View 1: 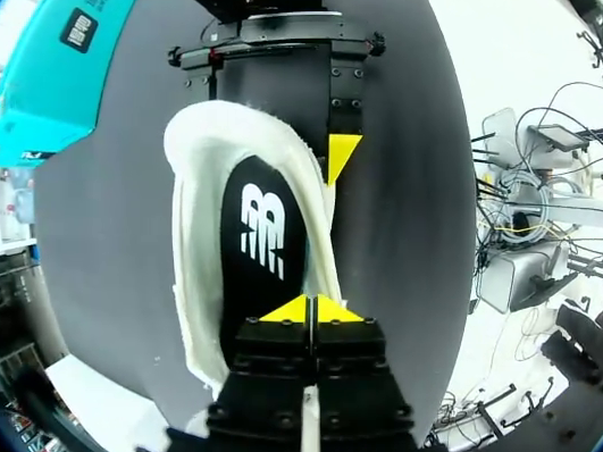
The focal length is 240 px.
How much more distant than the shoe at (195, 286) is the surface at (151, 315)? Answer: 10.1 cm
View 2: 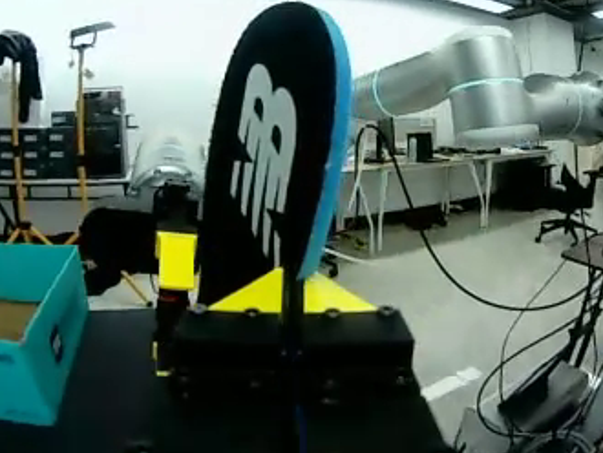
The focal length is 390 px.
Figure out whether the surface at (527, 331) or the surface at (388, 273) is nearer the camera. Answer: the surface at (527, 331)
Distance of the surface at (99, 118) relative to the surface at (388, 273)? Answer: 255.4 cm
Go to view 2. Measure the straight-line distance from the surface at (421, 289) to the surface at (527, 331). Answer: 87.0 cm
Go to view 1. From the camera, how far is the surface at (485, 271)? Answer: 74.5 cm
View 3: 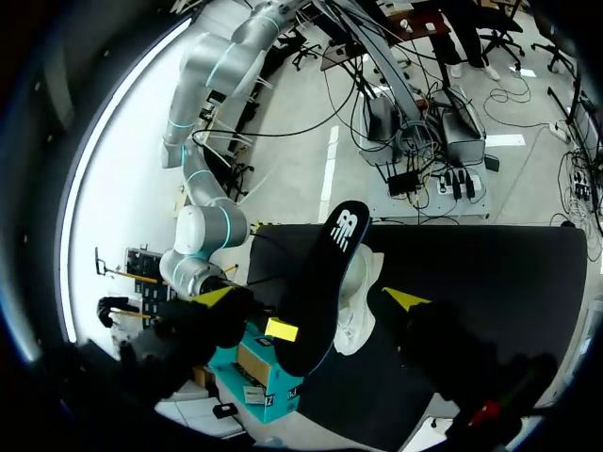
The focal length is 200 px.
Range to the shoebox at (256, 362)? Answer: 65.6 cm
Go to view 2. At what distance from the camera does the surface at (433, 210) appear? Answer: 432.1 cm
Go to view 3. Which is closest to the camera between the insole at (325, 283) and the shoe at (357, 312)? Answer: the insole
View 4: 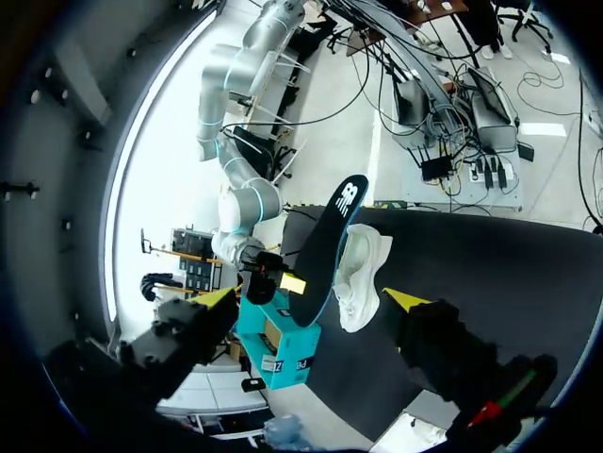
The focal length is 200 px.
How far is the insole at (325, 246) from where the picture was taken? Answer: 30.1 cm
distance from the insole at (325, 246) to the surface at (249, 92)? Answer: 41.0 cm
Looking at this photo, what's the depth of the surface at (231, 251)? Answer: 43.5 cm
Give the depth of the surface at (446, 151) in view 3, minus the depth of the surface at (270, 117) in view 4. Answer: -255.6 cm
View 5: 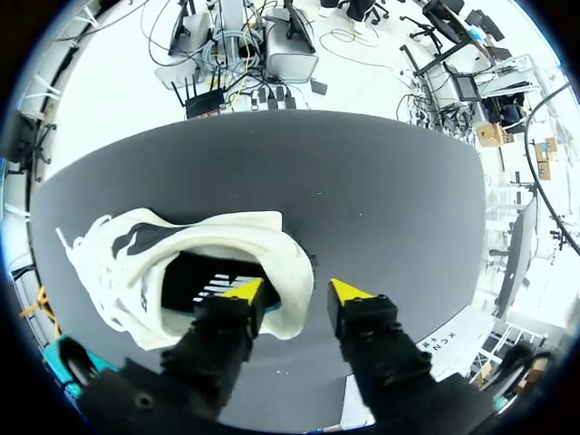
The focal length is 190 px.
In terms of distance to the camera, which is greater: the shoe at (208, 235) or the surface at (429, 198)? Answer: the surface at (429, 198)
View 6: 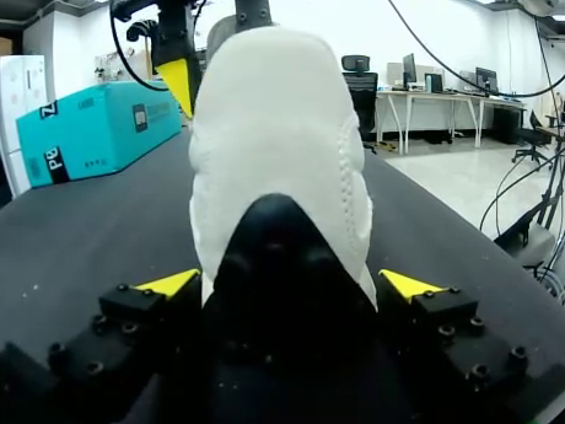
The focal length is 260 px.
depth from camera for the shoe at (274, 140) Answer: 7.4 cm
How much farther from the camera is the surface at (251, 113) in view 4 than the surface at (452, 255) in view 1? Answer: 258.6 cm
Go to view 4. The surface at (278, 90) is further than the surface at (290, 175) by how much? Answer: 71.7 cm
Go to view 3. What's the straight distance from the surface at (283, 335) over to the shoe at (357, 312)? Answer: 22.4 cm
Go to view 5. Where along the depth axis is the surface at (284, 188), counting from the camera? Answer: 20.0 cm
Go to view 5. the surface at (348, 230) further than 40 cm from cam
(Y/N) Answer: N
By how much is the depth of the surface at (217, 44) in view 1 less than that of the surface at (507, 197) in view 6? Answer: 154.9 cm
